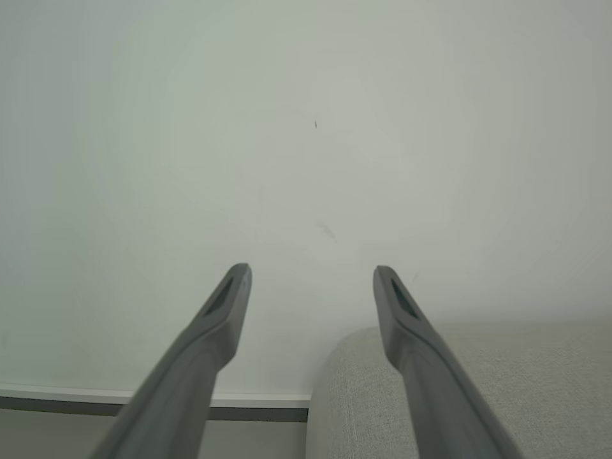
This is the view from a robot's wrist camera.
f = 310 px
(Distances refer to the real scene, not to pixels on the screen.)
- need distance the point at x=450, y=392 to the point at x=319, y=339
A rough figure will do.
- My estimate is 22 in.
- Is the point at x=450, y=392 at less than 4 in from the camera? (Y/N)
- Y
- Looking at this photo, what's the depth of the point at x=300, y=37? A rough figure will do.
- Approximately 17 in.
- The point at x=277, y=238 is how far from the camera? A rough figure will do.
- It's 21 in away.
- What's the distance from my viewpoint to the point at x=72, y=340? A rough figure will do.
- The point at x=72, y=340 sits about 23 in away.
- If I'm looking through this camera, how far away is the point at x=319, y=339? A rough figure will do.
- 23 in, roughly.
- Quick one: depth of the point at x=116, y=363? A rough figure will do.
- Estimated at 24 in.
- In this picture, how far from the camera is the point at x=368, y=167? A rough figure will do.
- Depth: 19 in.
